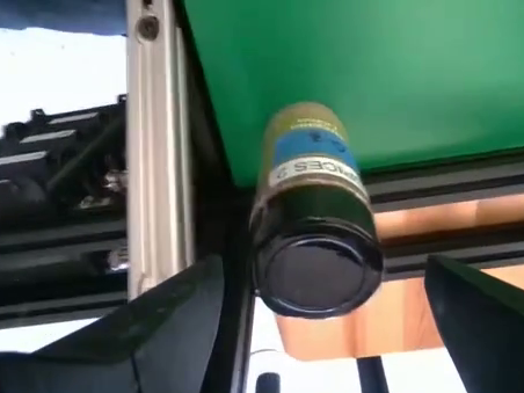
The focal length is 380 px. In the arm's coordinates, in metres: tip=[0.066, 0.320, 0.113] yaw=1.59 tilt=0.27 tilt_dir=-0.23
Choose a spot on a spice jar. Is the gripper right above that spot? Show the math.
Spice jar: pixel (310, 174)
Where the gripper would land: (330, 247)
Error right in the image ~ -0.008 m
Error up in the image ~ 0.008 m
Image right, in the arm's axes = (cos(yaw), sin(yaw)) = (cos(1.59), sin(1.59)) = (-0.019, 1.000)
Image up, in the arm's axes = (-sin(yaw), cos(yaw)) = (-1.000, -0.019)
Move = error right * image right + error up * image up = -0.008 * (-0.019, 1.000) + 0.008 * (-1.000, -0.019) = (-0.008, -0.008) m
Goal = tip + move = (0.066, 0.320) + (-0.008, -0.008) = (0.058, 0.312) m
Length of the move = sqrt((-0.008)**2 + (-0.008)**2) = 0.011 m
Lined up (within 0.02 m)? 0.011 < 0.02, so yes
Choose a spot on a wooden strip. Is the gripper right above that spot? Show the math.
Wooden strip: pixel (475, 213)
Where the gripper would land: (330, 247)
Error right in the image ~ 0.094 m
Error up in the image ~ -0.061 m (as if seen from straight overhead; perspective puts the point's pixel above the landing spot)
Image right, in the arm's axes = (cos(yaw), sin(yaw)) = (cos(1.59), sin(1.59)) = (-0.019, 1.000)
Image up, in the arm's axes = (-sin(yaw), cos(yaw)) = (-1.000, -0.019)
Move = error right * image right + error up * image up = 0.094 * (-0.019, 1.000) + (-0.061) * (-1.000, -0.019) = (0.059, 0.095) m
Goal = tip + move = (0.066, 0.320) + (0.059, 0.095) = (0.125, 0.415) m
Length of the move = sqrt(0.059**2 + 0.095**2) = 0.112 m
Lined up (within 0.02 m)? 0.112 >= 0.02, so no
